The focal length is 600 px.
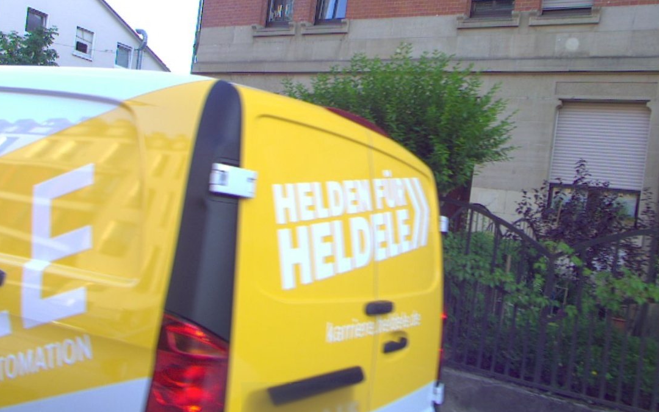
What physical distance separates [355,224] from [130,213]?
28.2 inches

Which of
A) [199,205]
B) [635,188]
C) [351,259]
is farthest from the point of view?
[635,188]

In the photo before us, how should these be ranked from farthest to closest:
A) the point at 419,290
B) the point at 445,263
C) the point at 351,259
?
the point at 445,263, the point at 419,290, the point at 351,259

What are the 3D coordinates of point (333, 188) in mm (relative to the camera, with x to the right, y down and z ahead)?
(14, -53, 1916)

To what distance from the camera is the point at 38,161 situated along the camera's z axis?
69.9 inches

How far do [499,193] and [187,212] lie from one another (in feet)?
32.5

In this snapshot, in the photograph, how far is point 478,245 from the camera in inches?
225

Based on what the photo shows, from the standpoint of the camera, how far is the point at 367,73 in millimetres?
5081

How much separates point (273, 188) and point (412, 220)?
2.97 ft

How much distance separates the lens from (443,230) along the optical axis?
108 inches

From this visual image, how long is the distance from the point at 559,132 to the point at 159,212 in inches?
394

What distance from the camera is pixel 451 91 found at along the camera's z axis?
5410 millimetres

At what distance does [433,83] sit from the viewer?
492 centimetres

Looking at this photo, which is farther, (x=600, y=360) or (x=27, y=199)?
(x=600, y=360)

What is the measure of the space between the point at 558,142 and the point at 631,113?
1218 mm

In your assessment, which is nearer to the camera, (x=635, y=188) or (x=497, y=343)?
(x=497, y=343)

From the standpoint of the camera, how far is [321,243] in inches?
68.4

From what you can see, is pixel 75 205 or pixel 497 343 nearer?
pixel 75 205

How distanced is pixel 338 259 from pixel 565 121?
9.61 metres

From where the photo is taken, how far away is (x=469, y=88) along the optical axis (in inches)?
203

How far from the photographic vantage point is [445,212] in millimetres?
2731

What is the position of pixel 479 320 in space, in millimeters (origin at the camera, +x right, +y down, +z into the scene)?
(1292, 949, 5095)

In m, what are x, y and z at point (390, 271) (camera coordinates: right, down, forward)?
(0.23, 0.23, 2.21)
